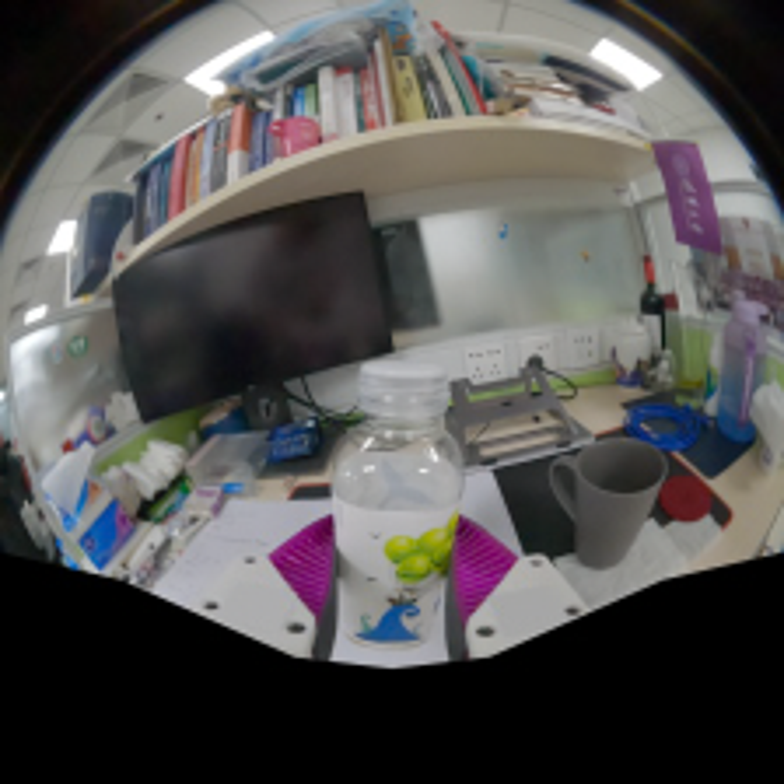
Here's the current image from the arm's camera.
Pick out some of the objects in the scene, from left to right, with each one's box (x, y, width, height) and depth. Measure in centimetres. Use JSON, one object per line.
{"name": "black computer monitor", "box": [116, 192, 276, 228], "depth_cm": 49.9}
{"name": "gray mug", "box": [550, 438, 118, 132], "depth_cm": 22.2}

